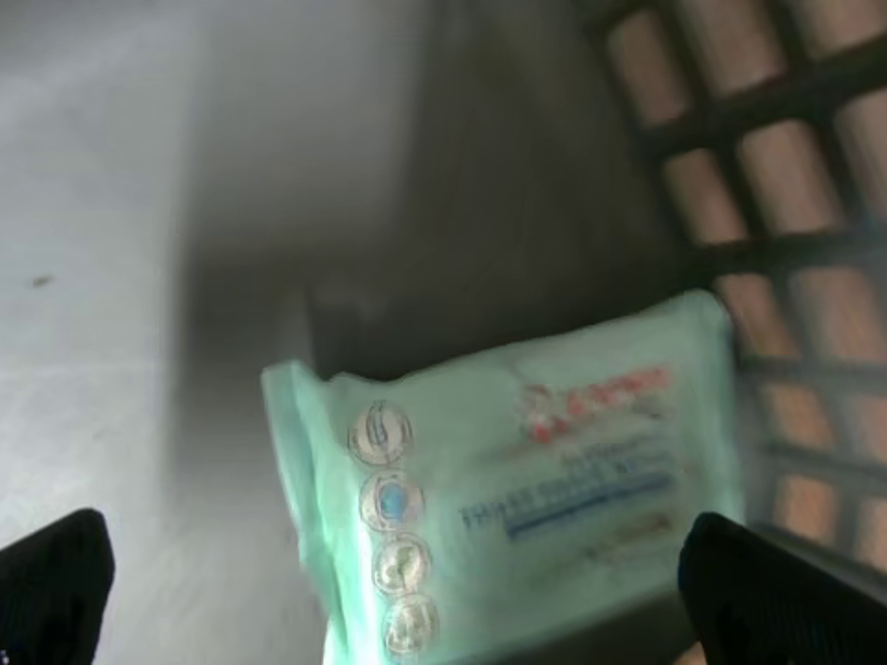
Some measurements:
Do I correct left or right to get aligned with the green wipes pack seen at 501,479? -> right
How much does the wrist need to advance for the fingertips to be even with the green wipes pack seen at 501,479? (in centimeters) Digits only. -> 4.0
